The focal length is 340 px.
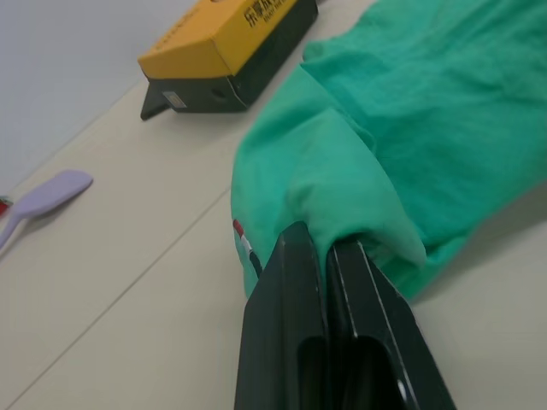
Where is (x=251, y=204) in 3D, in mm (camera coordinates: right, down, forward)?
(-7, 0, 124)

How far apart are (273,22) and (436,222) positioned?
29.6 centimetres

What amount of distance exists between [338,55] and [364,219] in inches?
5.93

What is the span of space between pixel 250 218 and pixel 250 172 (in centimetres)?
2.5

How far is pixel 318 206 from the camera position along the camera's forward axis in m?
0.082

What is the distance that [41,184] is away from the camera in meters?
0.483

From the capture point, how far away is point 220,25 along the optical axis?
309 millimetres

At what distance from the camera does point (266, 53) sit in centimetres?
35.9

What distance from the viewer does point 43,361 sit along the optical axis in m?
0.259

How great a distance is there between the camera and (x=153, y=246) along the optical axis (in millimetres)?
288

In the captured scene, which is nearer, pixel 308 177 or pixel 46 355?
pixel 308 177

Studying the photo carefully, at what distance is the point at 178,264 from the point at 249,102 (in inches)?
7.47

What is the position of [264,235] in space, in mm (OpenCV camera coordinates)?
(-2, 10, 113)

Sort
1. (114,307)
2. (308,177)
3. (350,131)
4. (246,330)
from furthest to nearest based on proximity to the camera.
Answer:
(114,307), (350,131), (308,177), (246,330)

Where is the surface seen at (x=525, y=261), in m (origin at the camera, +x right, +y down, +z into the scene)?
(0.115, 0.026, 0.150)

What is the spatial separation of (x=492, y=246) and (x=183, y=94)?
34.7cm

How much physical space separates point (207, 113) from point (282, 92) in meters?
0.240

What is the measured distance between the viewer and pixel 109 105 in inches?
23.02

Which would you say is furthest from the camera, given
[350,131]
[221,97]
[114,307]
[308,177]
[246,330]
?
[221,97]

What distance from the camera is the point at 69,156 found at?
545mm

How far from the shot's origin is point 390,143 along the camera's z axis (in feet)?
0.530

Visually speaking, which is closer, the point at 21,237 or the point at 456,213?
the point at 456,213

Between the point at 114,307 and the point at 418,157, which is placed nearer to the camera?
the point at 418,157
